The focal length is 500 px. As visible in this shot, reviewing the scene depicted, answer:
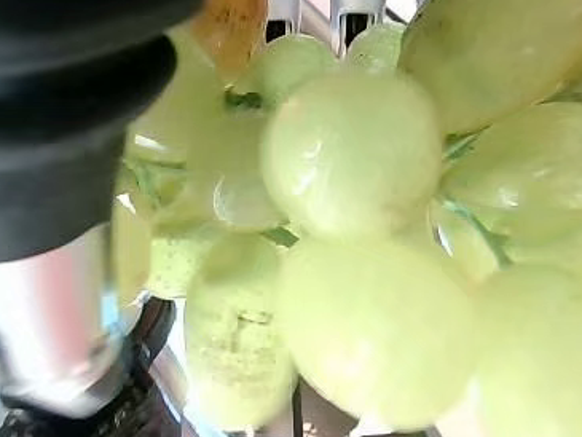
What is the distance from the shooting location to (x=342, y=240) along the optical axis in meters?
0.076

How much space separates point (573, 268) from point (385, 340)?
0.036m

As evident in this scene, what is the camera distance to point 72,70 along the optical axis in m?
0.054

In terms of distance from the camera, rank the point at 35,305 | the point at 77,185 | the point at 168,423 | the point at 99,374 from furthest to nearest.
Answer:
the point at 168,423, the point at 99,374, the point at 35,305, the point at 77,185

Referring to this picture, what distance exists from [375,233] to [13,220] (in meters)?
0.048

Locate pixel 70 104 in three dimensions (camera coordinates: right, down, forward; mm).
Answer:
(-24, -12, 56)

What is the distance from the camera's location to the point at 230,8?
105 millimetres

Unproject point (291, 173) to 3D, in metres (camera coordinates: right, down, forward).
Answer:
(0.000, -0.007, 0.075)

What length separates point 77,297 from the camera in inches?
3.56

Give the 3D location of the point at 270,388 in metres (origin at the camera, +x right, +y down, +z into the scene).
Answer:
(-0.004, 0.031, 0.096)

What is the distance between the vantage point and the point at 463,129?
8.4cm

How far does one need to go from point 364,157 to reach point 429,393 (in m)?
0.033

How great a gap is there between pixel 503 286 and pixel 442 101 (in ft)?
0.103

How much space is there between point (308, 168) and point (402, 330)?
26mm

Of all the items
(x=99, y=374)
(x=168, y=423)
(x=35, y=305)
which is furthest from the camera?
(x=168, y=423)

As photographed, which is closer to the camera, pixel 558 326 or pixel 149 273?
pixel 558 326

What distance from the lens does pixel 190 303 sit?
10.0 centimetres

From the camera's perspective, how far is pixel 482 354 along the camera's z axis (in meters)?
0.072

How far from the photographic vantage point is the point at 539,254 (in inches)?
3.26

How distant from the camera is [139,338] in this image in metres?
0.140

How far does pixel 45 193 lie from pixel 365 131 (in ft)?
0.140

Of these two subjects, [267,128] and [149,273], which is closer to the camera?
[267,128]

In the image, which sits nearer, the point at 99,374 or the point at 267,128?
the point at 267,128
